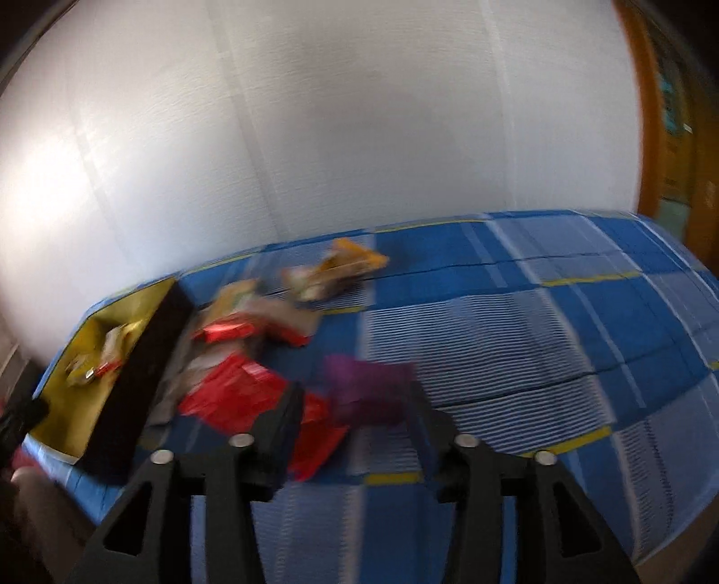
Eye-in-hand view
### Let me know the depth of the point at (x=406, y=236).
33.7 centimeters

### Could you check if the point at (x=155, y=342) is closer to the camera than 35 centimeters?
yep

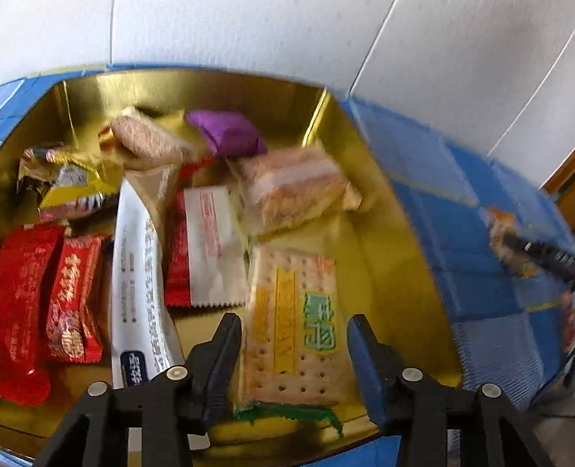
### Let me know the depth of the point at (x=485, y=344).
18.5 centimeters

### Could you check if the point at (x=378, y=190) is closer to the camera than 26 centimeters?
yep

